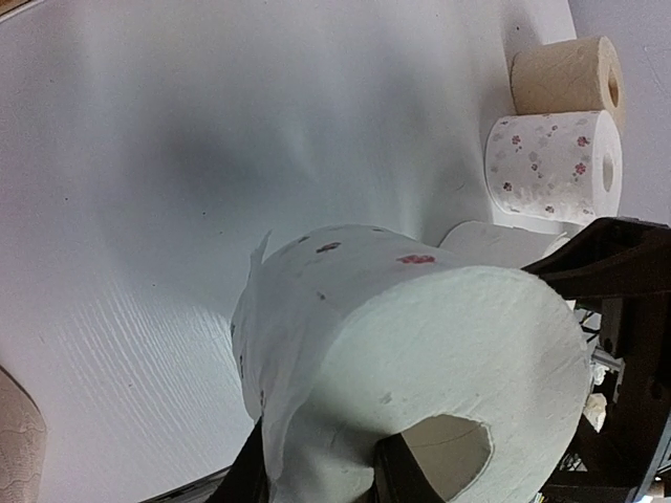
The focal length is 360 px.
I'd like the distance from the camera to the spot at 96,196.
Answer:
Roughly 173 millimeters.
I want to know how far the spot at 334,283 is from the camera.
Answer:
Roughly 82 millimeters.
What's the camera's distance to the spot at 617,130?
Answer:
Roughly 255 millimeters.
